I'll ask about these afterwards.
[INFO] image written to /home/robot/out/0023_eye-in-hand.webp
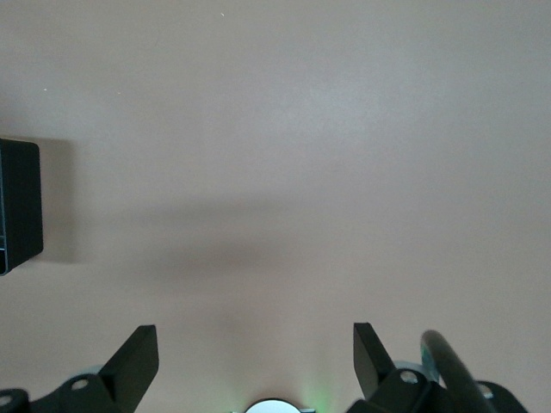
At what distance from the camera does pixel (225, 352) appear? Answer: around 0.710 m
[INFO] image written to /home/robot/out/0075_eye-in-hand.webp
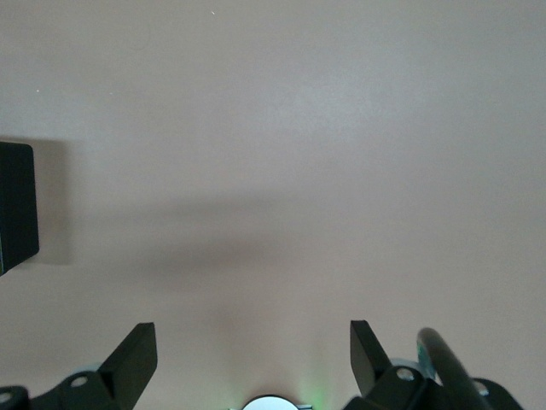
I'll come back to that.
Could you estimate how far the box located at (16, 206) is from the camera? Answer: around 0.589 m
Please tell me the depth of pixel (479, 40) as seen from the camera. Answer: around 0.578 m
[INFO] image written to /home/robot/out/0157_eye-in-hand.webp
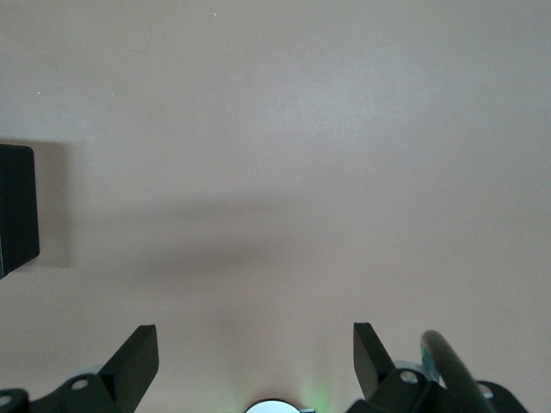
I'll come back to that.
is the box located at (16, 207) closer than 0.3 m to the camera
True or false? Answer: false
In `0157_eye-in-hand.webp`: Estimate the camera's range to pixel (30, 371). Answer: around 0.725 m
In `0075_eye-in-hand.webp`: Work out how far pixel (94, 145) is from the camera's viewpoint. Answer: around 0.632 m
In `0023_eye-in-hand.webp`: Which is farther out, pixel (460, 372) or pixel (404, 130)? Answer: pixel (404, 130)
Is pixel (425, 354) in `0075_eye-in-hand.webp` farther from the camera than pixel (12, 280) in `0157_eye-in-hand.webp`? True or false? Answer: false
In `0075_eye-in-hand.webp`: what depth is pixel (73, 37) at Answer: around 0.595 m
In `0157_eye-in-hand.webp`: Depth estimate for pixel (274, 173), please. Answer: around 0.633 m
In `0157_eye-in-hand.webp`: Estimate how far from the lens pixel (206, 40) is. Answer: around 0.591 m
